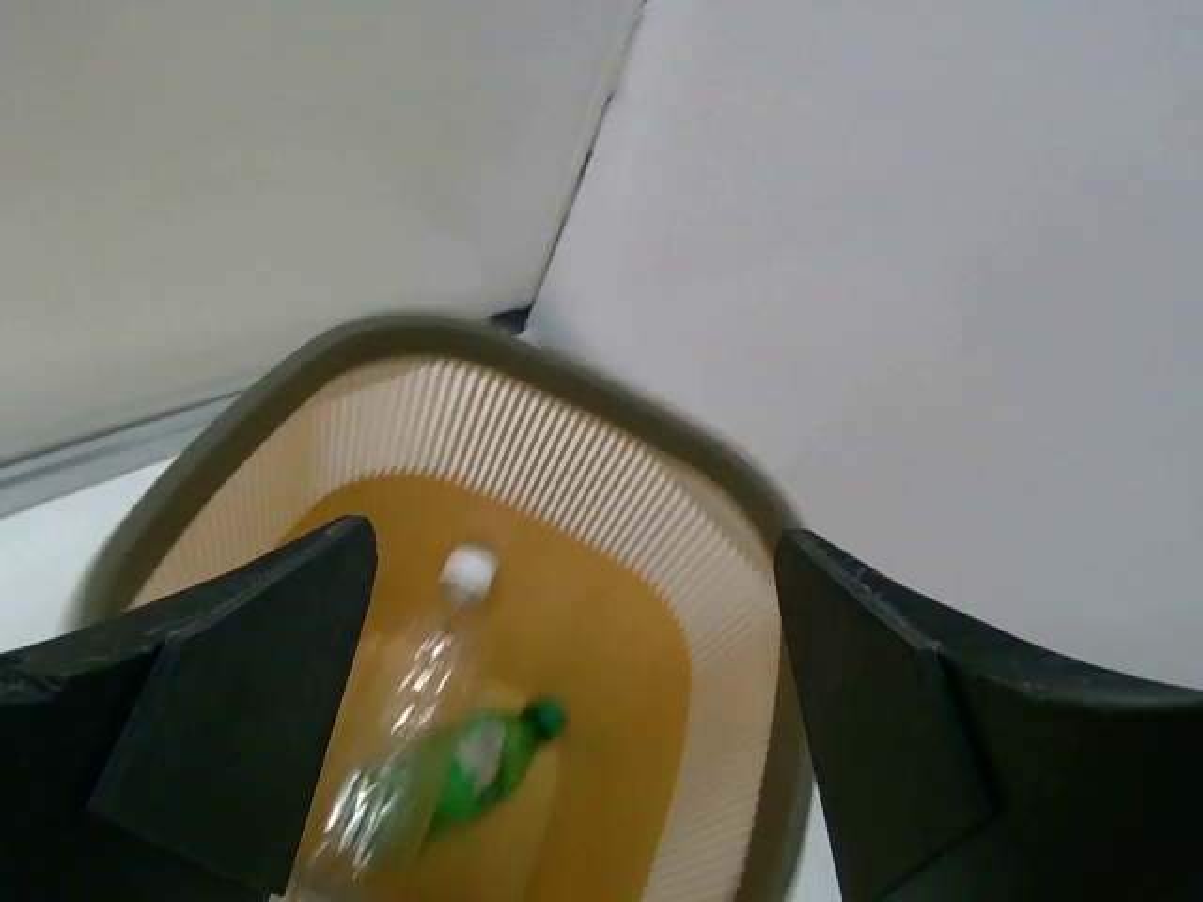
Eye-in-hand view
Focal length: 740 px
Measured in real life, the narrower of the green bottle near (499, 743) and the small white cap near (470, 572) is the small white cap.
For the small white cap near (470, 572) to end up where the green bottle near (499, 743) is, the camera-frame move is 0.5 inches right, 4.5 inches down and 1.0 inches forward.
